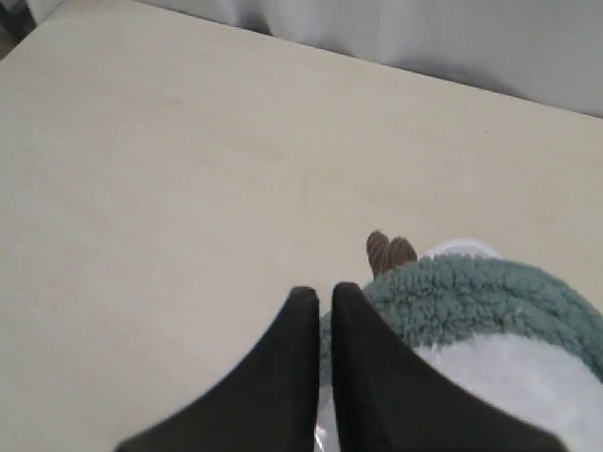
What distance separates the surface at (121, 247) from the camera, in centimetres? 42.8 cm
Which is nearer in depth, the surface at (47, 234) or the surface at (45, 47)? the surface at (47, 234)
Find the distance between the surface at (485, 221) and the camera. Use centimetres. 38.6 cm
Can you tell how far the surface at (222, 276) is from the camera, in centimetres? 39.7 cm
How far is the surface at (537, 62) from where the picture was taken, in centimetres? 42.2 cm
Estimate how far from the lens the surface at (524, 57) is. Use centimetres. 42.3 cm
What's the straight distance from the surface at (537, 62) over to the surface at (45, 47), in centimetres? 53.0 cm
